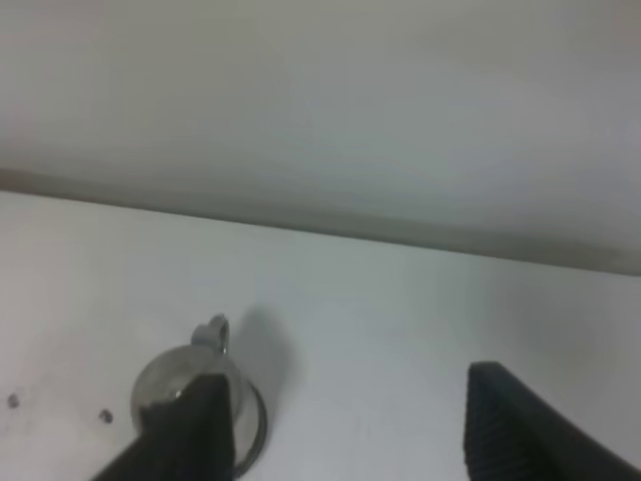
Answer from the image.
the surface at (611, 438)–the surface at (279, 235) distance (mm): 319
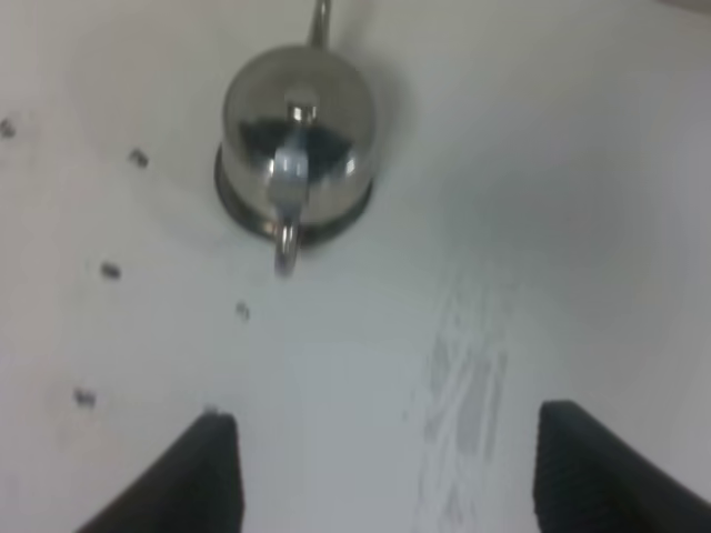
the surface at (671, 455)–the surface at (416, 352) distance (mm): 162
